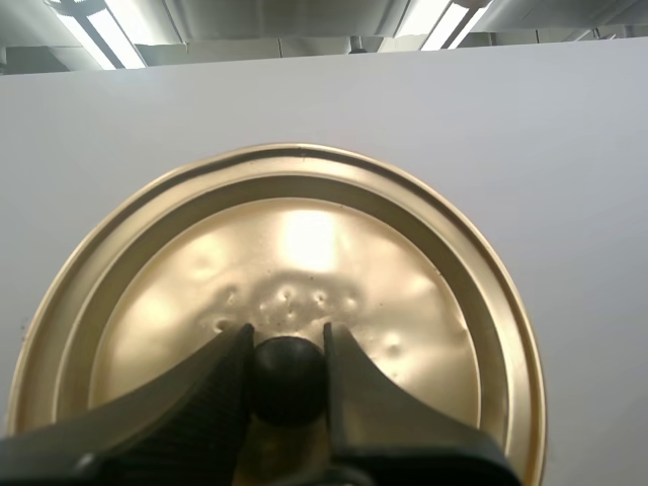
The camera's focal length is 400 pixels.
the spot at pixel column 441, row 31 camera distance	114.6 cm
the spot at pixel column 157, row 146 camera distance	37.4 cm
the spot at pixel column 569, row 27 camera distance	136.4 cm
